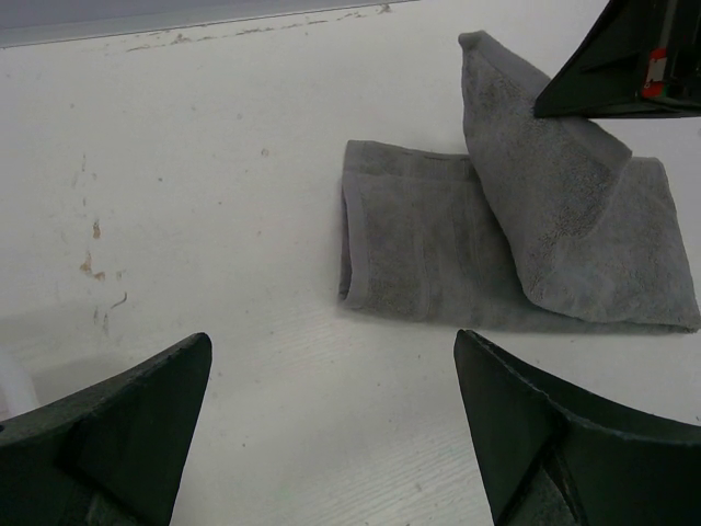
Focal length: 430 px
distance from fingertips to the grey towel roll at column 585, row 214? 0.218 m from the fingertips.
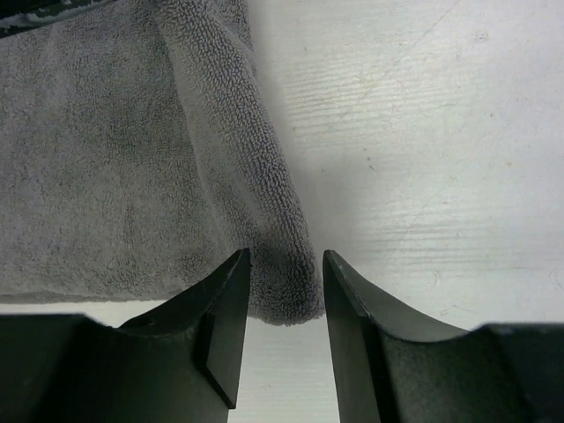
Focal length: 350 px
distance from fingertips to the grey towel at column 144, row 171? 0.107 m from the fingertips.
